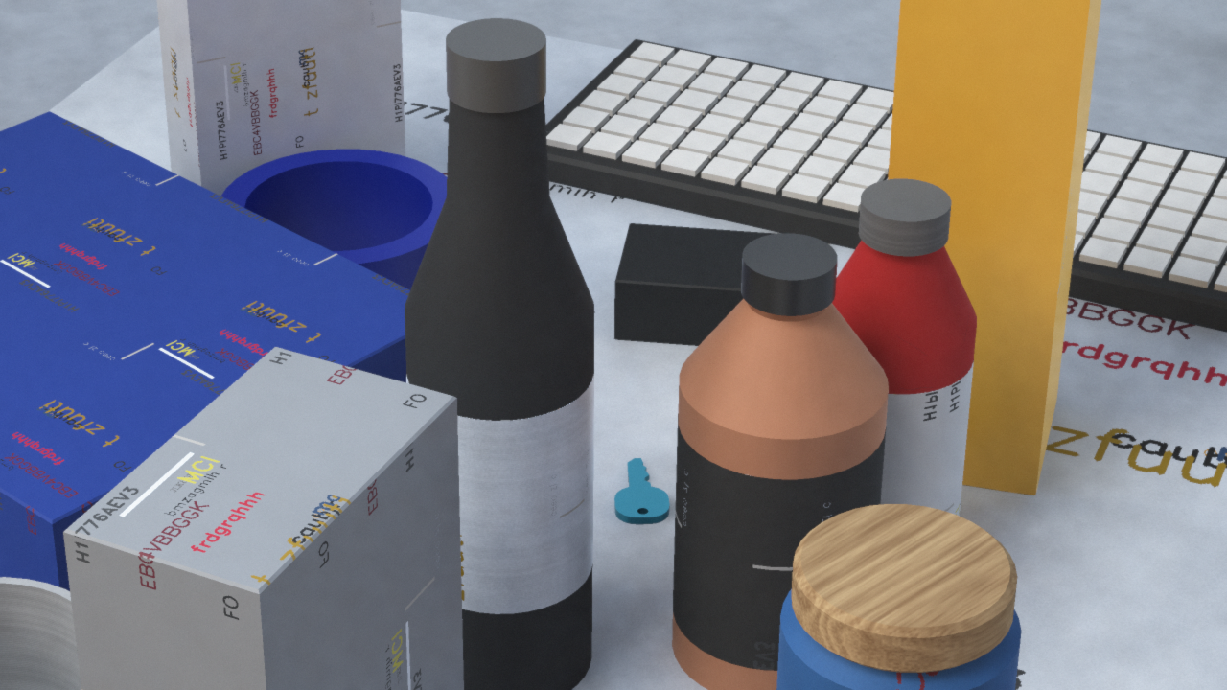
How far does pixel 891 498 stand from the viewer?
941 millimetres

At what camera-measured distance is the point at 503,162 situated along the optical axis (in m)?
0.822

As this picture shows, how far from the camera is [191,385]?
3.059 feet

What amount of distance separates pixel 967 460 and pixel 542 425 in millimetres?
226

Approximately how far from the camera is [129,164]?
42.08 inches

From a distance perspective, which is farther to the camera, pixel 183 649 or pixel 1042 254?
pixel 1042 254

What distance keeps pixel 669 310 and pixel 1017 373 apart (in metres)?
0.166

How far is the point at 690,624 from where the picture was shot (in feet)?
3.009

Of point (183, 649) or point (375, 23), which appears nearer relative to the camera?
point (183, 649)

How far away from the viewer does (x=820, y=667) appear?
72.8 centimetres

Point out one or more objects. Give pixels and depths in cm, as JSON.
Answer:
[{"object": "jar", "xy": [899, 605], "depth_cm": 72.0}, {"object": "bottle", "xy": [511, 369], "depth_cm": 84.3}]

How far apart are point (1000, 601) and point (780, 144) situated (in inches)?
20.82

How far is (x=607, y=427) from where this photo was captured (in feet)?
3.476

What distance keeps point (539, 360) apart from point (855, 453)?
108 mm

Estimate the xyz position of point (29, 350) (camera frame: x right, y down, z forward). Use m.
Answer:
(-0.202, 0.002, 0.951)

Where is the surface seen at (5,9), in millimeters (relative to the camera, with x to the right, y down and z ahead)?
(-738, -408, 3331)

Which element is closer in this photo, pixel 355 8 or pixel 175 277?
pixel 175 277

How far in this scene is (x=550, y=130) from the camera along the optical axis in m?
1.242
